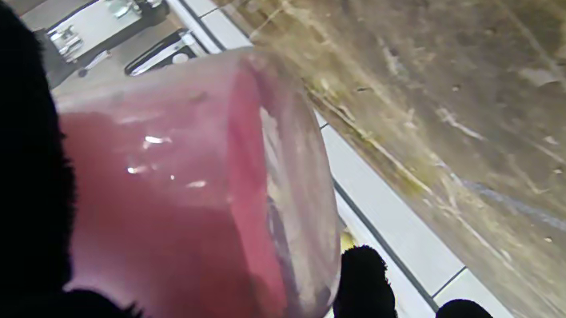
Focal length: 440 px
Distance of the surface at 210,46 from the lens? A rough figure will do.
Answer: approximately 24 in
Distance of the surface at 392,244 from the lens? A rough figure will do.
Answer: approximately 21 in
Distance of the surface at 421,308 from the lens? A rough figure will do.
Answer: approximately 21 in
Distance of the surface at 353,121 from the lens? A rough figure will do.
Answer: approximately 15 in
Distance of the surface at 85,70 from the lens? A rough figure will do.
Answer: approximately 24 in
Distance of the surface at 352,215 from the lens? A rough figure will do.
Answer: approximately 22 in
